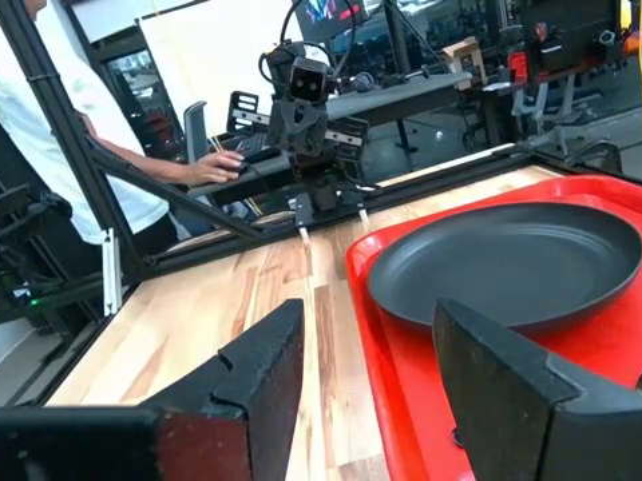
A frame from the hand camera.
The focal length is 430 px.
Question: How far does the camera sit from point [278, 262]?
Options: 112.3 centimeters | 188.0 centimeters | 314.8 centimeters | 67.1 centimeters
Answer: 67.1 centimeters

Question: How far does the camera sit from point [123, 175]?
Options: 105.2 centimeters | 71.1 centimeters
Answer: 71.1 centimeters

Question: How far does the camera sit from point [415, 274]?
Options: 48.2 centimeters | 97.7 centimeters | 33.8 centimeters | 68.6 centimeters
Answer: 48.2 centimeters

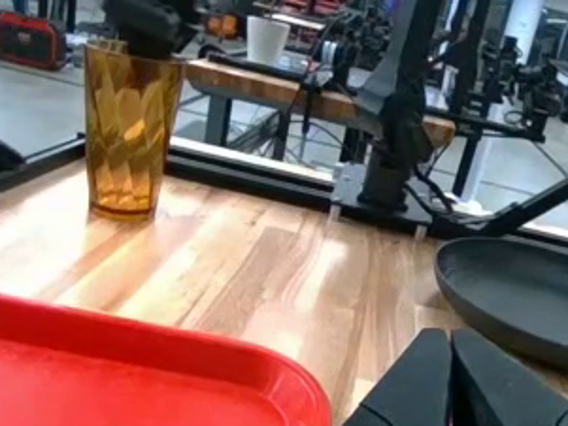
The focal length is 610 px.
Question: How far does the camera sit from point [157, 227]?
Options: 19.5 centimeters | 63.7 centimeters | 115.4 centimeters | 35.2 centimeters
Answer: 63.7 centimeters

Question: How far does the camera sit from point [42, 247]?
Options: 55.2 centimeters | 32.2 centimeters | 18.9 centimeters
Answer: 55.2 centimeters

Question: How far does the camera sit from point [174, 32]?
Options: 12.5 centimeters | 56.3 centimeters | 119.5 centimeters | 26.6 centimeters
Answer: 56.3 centimeters

